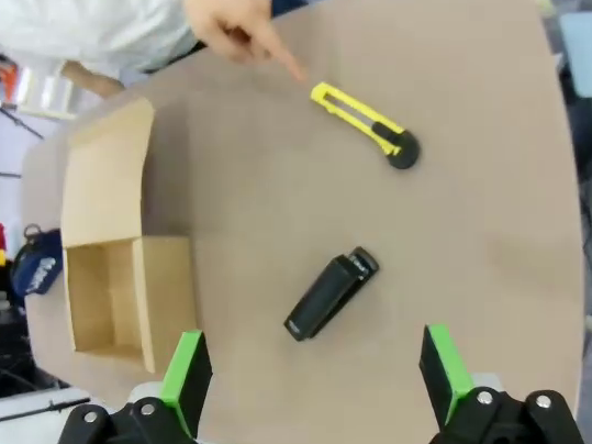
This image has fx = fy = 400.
When you look at this photo, can you tell me which of the two, the stapler @ (331, 293) or the surface at (236, 363), is positioned farther away from the camera that took it? Reply in plain English.
The surface at (236, 363) sits farther back.
What's the z-distance of the surface at (444, 110) from the camera? Reply in plain English.
Around 377mm.
I'd like the distance from the camera to the surface at (289, 374). Reply in plain English.
Depth: 466mm.
